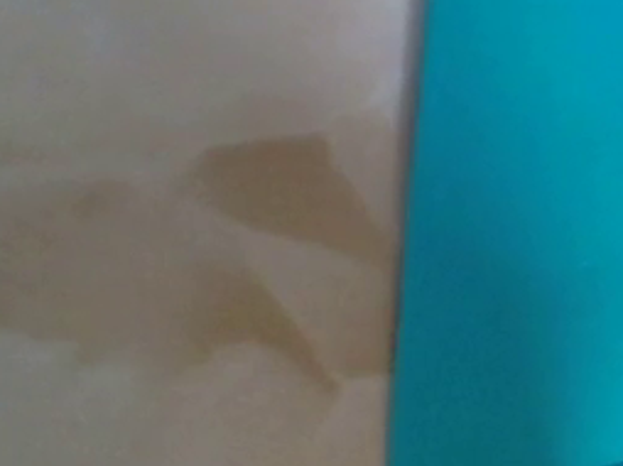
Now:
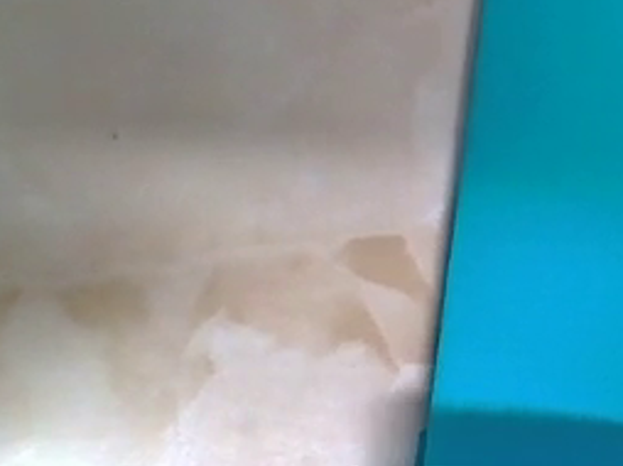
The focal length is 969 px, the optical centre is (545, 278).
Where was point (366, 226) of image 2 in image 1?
[240, 122]
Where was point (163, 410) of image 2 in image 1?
out of view
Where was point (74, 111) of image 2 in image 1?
out of view
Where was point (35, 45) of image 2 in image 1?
out of view
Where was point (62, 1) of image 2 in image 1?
out of view
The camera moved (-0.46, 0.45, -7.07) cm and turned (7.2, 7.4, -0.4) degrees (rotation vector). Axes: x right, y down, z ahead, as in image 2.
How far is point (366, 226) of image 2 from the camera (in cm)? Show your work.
Match in image 1: (240, 122)
Lens distortion: small
Corrected for the turn = (240, 122) rotated by (-7.2, -7.4, 0.4) degrees = (101, 238)
Parallax in x = 101 - 366 = -265 px
Pixels from centre = 101 - 545 = -444 px
Depth = (focal length · move right - pixels from centre · move ahead) / parallax = (969 · (-0.46) - (-444) · (-7.07)) / (-265) = (-445.74 - 3139.08) / (-265) = -3584.82 / (-265) = 13.5 cm
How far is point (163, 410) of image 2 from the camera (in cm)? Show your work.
Match in image 1: out of view, so can't triangulate
Depth ≈ 12.6 cm
